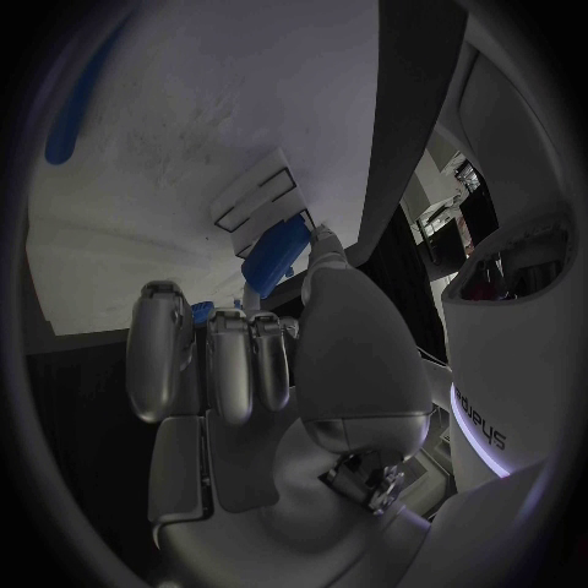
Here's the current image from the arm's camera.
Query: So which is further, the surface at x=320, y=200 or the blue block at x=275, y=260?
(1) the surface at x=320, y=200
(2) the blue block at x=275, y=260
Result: (1) the surface at x=320, y=200
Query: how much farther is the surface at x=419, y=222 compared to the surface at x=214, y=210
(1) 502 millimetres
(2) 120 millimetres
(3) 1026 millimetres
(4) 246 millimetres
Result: (3) 1026 millimetres
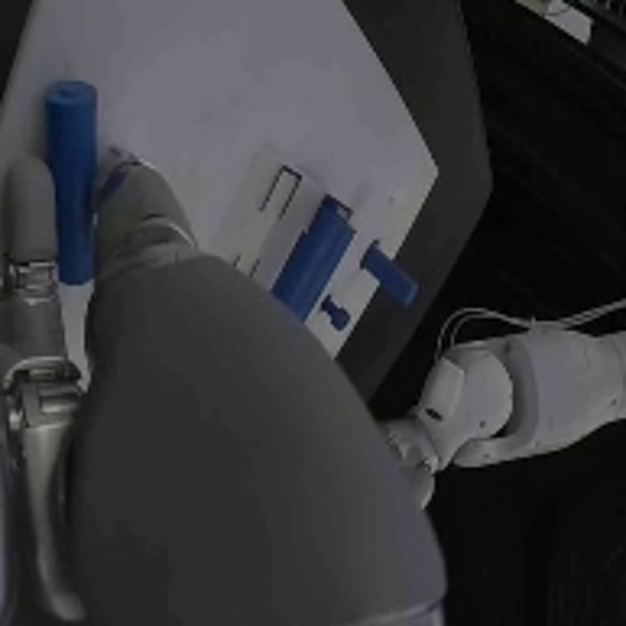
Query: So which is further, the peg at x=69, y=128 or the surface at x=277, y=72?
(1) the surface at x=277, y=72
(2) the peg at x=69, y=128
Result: (1) the surface at x=277, y=72
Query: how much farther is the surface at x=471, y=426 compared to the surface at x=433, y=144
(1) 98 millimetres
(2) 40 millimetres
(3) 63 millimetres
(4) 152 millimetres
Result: (1) 98 millimetres
